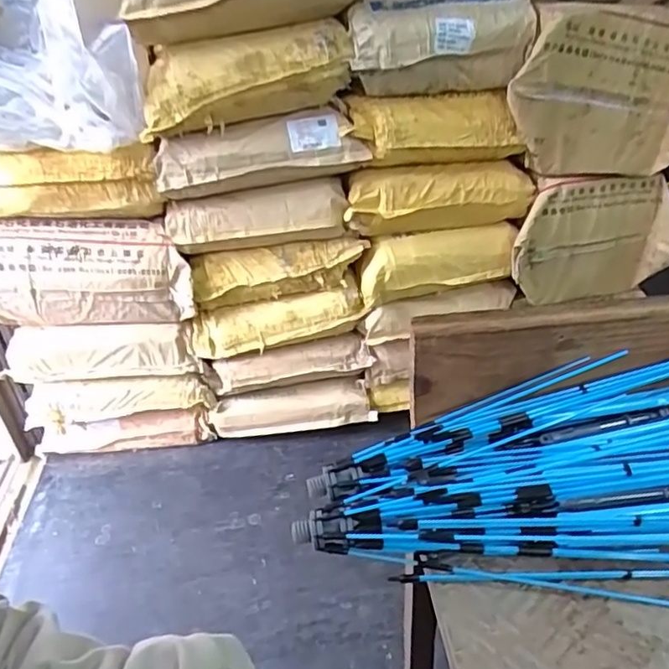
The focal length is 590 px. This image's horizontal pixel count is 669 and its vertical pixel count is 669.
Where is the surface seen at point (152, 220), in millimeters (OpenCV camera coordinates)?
(-380, -237, 1313)

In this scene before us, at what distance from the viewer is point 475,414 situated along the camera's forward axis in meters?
0.412

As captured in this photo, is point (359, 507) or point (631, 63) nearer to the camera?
point (359, 507)

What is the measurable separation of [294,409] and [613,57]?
1.027 m

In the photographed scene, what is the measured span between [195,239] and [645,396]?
105.7 cm

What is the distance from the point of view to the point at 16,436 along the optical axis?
1443 mm

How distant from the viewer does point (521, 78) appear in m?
1.139

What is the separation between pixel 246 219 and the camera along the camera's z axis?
130.3cm

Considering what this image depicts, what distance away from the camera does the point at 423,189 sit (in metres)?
1.305

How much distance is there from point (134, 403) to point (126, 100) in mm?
654

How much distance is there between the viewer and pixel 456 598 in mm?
340

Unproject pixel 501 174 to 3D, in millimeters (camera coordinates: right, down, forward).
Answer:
(369, -350, 1315)

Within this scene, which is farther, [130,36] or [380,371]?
[380,371]

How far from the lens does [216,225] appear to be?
1301mm

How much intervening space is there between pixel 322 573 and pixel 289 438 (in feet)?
1.321

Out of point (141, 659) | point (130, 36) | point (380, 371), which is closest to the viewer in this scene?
point (141, 659)

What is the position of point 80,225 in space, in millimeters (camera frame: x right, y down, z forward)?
(-518, -220, 1290)

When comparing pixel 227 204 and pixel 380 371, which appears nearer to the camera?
pixel 227 204

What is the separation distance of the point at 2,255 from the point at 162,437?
20.87 inches

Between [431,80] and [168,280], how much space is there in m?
0.686

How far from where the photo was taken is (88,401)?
4.638 feet

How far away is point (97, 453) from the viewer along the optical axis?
1492 millimetres

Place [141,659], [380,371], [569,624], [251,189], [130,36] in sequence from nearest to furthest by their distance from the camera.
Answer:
[141,659] < [569,624] < [130,36] < [251,189] < [380,371]
